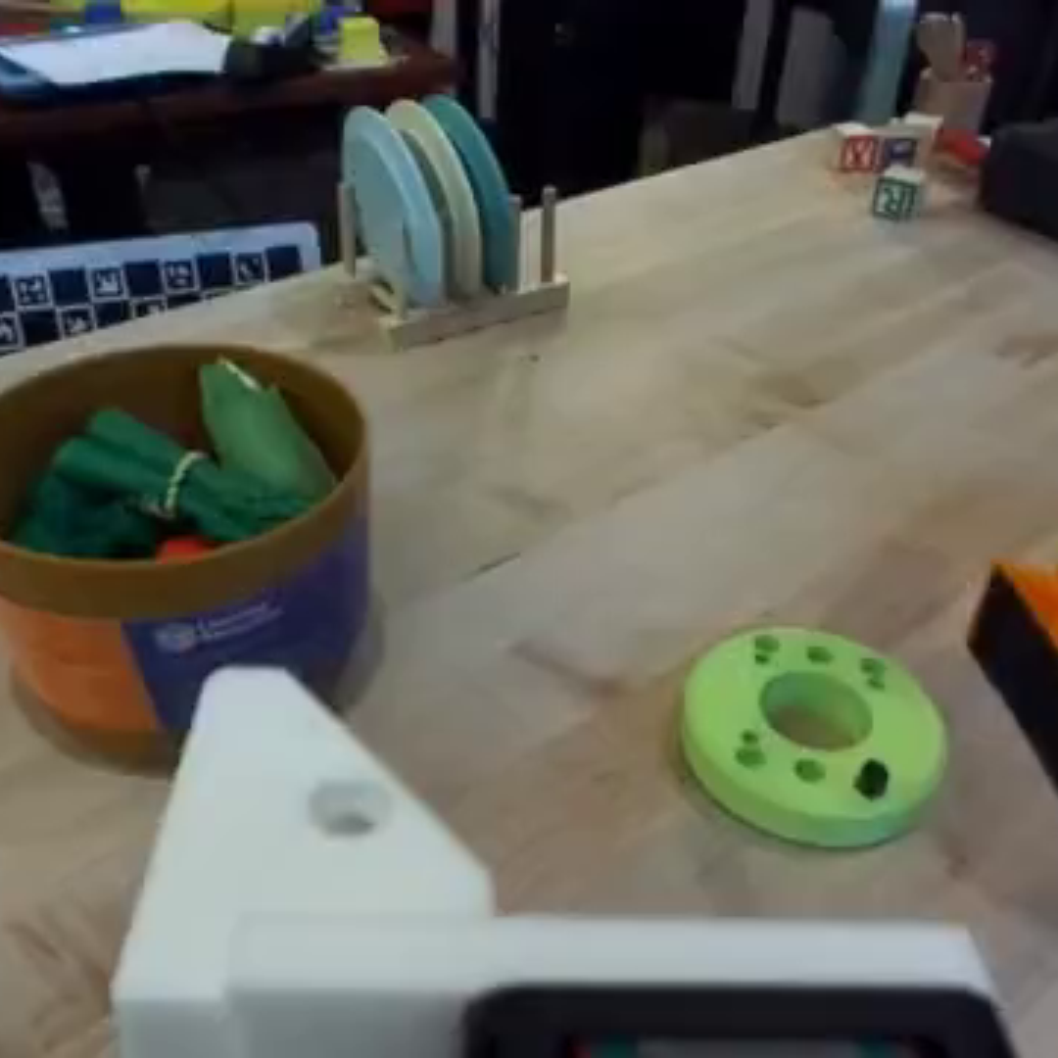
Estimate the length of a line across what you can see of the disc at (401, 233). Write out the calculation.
Real size ~ 11.7 cm
Edge pixels: (354, 109), (429, 304)
Size in the image = sqrt((429 - 354)**2 + (304 - 109)**2) = 209 px
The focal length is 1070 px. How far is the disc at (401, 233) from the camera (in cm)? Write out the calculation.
Depth = focal length * real size / size in the image = 1070 * 11.7 / 209 = 59.9 cm
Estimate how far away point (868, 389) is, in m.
0.60
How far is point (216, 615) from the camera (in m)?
0.32
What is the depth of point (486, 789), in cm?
36.6
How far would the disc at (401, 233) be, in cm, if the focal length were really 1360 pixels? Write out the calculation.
Depth = focal length * real size / size in the image = 1360 * 11.7 / 209 = 76.1 cm
